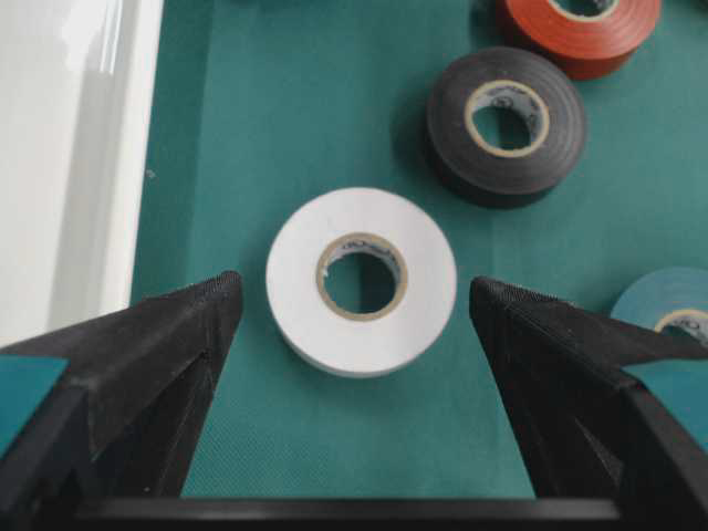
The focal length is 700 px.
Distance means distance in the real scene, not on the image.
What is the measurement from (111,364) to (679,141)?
299 mm

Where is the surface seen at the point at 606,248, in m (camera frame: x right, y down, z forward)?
(0.115, -0.005, 0.306)

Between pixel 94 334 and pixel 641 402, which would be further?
pixel 94 334

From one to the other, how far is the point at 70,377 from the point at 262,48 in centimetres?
25.4

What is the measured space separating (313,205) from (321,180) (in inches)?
1.02

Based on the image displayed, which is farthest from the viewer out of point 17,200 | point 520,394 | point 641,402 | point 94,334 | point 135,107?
point 17,200

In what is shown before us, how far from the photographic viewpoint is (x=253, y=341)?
0.933 ft

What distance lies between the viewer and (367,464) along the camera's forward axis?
0.896ft

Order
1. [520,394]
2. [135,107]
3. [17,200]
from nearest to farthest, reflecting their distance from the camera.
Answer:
[520,394], [135,107], [17,200]

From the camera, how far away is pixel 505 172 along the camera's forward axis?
293 mm

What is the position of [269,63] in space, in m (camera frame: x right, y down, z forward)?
(-0.034, -0.090, 0.322)

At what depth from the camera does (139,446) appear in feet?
0.425

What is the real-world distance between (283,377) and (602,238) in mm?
150

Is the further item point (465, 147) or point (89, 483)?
point (465, 147)

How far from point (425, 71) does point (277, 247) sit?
0.115 metres

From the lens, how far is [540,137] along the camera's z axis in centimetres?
29.9

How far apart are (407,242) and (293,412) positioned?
0.081 metres

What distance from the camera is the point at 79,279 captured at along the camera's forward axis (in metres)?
0.285

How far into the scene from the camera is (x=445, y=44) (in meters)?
0.331

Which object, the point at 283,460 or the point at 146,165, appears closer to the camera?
the point at 283,460

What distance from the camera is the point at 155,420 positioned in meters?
0.134

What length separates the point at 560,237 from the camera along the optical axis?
1.004 feet

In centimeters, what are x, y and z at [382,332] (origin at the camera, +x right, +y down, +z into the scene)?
(1.5, 2.7, 27.0)
